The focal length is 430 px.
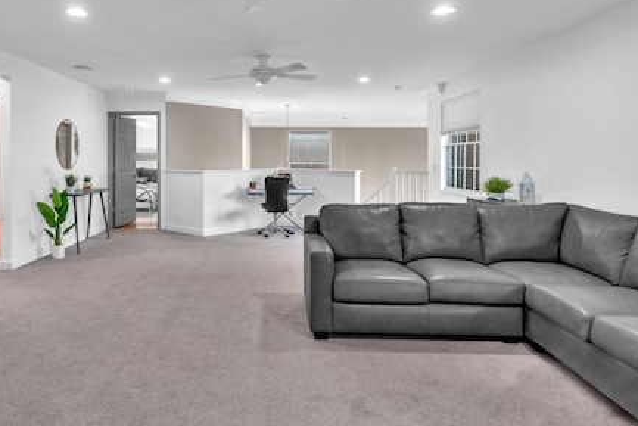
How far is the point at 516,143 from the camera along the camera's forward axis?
4.91m

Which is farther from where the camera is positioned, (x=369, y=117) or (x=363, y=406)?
(x=369, y=117)

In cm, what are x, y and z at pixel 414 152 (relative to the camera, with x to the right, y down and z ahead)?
(261, -173, 1247)

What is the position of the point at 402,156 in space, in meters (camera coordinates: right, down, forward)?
(2.29, -1.61, 12.45)

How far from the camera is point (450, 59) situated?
5.22 metres

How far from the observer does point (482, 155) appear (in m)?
5.62

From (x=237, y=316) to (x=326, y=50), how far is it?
2985 mm

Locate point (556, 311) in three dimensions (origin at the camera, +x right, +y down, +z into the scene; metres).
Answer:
(1.33, 0.55, 2.70)

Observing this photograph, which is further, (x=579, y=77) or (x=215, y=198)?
(x=215, y=198)

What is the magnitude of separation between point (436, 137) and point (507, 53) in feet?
6.97

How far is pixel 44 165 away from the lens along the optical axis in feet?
16.8

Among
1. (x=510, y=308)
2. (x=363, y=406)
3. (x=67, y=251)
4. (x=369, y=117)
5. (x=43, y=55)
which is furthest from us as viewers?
(x=369, y=117)

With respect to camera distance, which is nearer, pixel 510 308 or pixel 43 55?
pixel 510 308

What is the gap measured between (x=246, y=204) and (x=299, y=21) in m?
4.36

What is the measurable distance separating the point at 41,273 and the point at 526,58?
221 inches

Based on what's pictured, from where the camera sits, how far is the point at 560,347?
2.73 metres

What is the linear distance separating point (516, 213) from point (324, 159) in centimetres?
903

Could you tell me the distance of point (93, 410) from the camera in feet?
6.60

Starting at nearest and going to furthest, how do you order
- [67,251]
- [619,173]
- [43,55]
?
1. [619,173]
2. [43,55]
3. [67,251]

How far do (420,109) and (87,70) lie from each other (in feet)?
23.2

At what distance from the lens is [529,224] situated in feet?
11.9

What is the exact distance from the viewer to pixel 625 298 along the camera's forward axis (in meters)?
2.66

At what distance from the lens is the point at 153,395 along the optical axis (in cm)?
218
